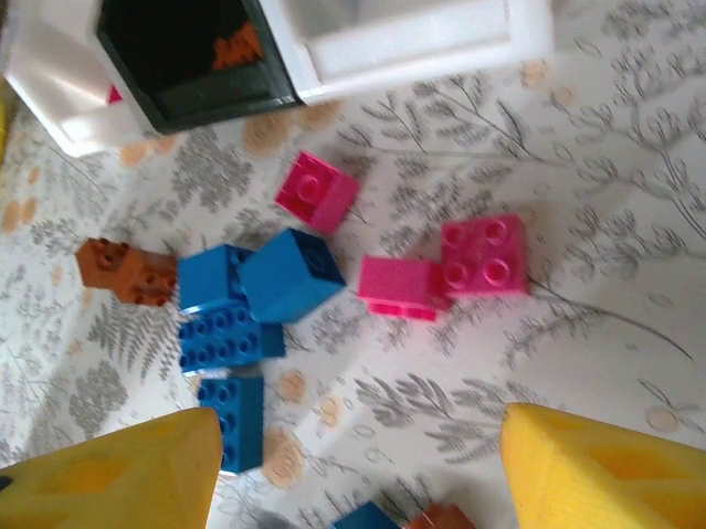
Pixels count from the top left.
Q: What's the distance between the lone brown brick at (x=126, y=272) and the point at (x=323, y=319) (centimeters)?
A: about 14.0cm
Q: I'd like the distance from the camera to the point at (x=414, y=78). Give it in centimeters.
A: about 19.3cm
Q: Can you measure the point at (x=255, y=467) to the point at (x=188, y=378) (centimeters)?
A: about 7.9cm
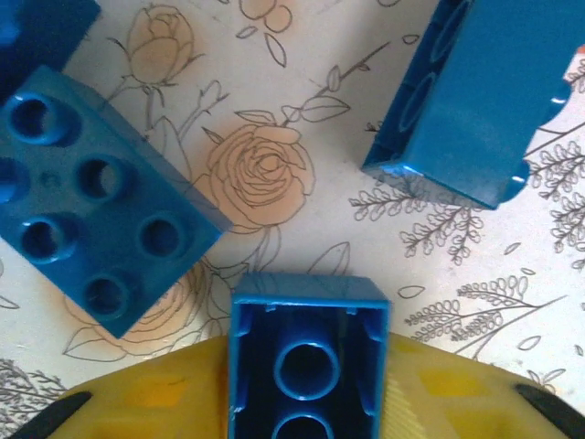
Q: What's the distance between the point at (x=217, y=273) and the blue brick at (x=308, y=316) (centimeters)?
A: about 2.7cm
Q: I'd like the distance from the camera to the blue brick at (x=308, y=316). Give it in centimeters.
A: about 8.2cm
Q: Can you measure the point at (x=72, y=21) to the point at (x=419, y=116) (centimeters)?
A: about 7.8cm
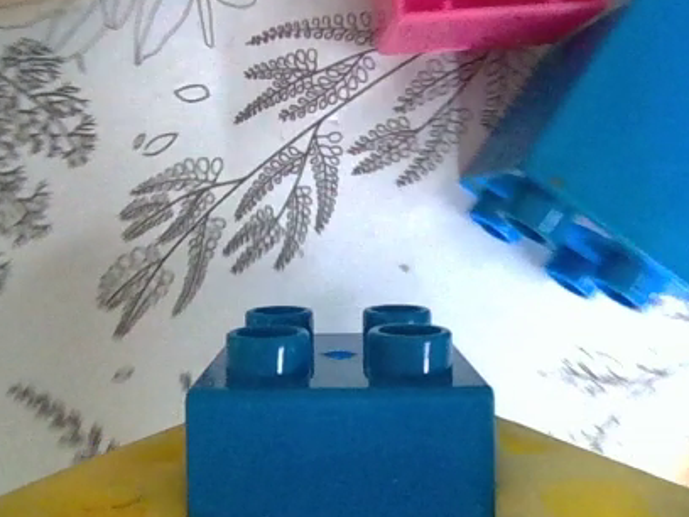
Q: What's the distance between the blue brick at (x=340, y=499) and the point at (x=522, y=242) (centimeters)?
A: about 6.5cm
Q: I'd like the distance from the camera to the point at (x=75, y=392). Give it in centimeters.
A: about 11.1cm
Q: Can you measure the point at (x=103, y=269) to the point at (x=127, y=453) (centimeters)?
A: about 3.9cm
